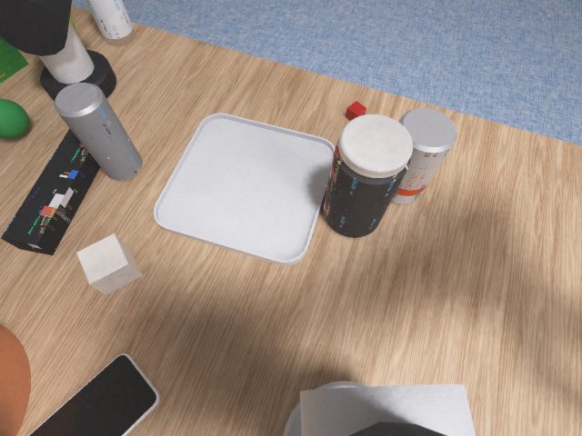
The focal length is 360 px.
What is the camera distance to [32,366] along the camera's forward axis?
394mm

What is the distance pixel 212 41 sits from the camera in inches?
64.14

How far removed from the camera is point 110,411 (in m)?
0.37

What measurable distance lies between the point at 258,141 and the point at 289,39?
4.303ft

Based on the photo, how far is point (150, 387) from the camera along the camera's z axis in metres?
0.38

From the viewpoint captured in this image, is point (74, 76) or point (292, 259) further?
point (74, 76)

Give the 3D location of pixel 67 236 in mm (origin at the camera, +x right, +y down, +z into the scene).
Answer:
(-292, 24, 466)

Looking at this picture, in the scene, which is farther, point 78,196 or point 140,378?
point 78,196

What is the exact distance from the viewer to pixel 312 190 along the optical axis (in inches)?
19.66

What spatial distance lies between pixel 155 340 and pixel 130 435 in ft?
0.31

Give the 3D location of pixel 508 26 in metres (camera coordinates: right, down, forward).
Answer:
(1.043, -0.916, 1.702)

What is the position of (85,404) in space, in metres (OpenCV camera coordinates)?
(-0.213, 0.194, 0.370)

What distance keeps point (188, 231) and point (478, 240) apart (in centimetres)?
38.3

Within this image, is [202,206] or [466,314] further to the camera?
[202,206]

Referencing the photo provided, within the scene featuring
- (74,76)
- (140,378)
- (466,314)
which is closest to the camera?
(140,378)

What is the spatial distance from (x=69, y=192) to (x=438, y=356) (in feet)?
1.63

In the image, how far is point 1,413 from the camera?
0.34 m

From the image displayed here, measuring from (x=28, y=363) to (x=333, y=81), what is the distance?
1.884 feet

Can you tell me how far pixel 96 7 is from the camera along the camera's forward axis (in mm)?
573

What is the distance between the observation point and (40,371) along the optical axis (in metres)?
0.39

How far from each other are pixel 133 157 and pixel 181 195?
82mm

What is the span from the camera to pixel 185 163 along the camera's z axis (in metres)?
0.52

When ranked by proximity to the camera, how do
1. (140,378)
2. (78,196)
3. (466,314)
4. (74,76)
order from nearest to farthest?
1. (140,378)
2. (466,314)
3. (78,196)
4. (74,76)
